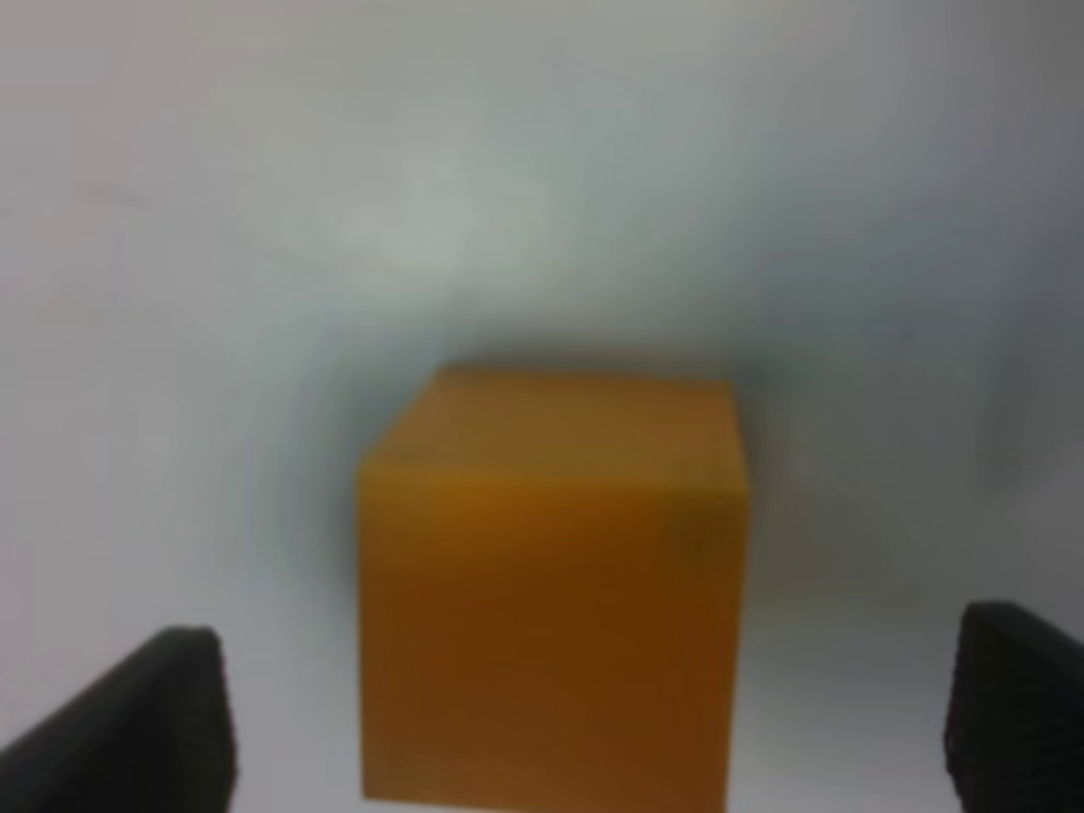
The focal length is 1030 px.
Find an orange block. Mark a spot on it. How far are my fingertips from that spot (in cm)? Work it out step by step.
Where the fingertips would meet: at (566, 664), depth ≈ 12.0 cm
Orange block: at (554, 520), depth ≈ 10.6 cm
Forward = object depth − fingertip depth = 10.6 − 12.0 = -1.4 cm
Right of the fingertips ≈ -0.2 cm
Down from the fingertips ≈ -1.8 cm
Straight-line distance = √(forward² + right² + down²) = √((-1.4)² + (-0.2)² + (-1.8)²) = 2.3 cm
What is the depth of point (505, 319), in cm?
14.1
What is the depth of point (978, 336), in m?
0.135
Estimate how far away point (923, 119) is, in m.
0.130
